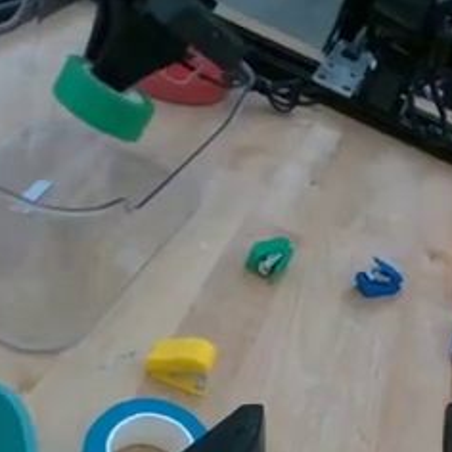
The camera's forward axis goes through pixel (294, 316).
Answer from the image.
Input: Taking the camera as the origin, where is the small yellow stapler? Express it as x, y, z in millimeters along x forward, y left, z up.
Output: (340, 62, -23)
Input: Where is the blue tape roll located with respect to the camera? Answer as x, y, z in millimeters, with axes x forward, y left, z up.
Output: (303, 67, -53)
